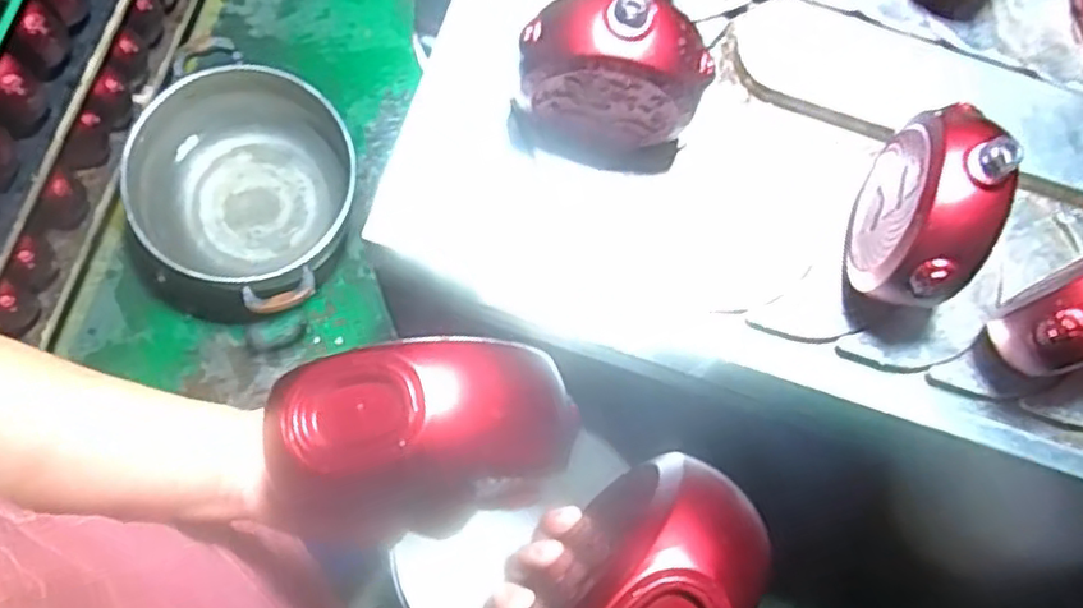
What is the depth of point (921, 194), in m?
0.556
